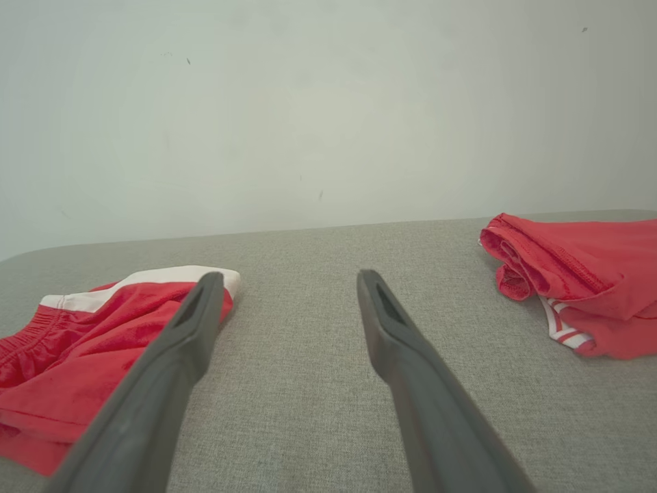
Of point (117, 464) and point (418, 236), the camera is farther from point (418, 236).
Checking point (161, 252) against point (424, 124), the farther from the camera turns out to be point (424, 124).
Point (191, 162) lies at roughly 62.5 centimetres from the camera.
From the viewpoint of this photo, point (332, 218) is 63.8 centimetres away.
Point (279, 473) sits 17.4 centimetres from the camera.
